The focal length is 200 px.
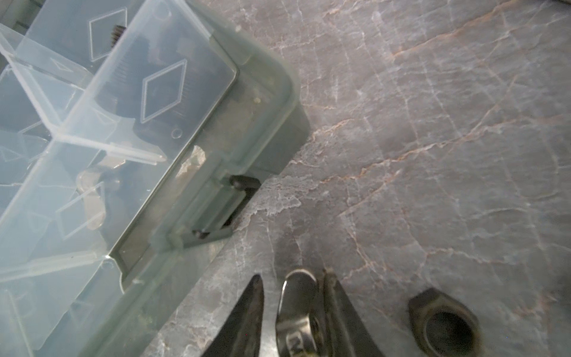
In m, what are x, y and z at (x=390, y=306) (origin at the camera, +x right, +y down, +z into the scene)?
(0.043, 0.056, 0.089)

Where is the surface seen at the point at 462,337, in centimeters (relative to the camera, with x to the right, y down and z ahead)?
(6.2, 5.7, 7.4)

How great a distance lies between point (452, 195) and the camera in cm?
8.9

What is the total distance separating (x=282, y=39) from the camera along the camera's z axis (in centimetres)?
12.5

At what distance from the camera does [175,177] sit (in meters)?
0.13

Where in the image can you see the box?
[278,92]

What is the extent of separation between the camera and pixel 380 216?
9.6 cm

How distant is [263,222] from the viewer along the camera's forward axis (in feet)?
0.37

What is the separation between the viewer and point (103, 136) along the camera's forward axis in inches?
3.55

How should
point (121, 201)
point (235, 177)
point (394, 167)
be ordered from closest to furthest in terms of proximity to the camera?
point (235, 177)
point (394, 167)
point (121, 201)

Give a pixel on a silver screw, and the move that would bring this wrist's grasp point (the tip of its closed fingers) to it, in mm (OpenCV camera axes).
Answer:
(298,308), offset (3, 5, -7)

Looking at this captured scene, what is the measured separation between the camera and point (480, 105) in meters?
0.09

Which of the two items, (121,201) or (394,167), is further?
(121,201)

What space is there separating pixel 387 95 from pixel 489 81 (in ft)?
0.14

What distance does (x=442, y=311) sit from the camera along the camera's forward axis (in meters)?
0.07

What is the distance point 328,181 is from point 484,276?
73 millimetres

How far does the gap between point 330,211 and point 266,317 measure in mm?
62

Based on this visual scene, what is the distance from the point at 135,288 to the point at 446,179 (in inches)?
5.09
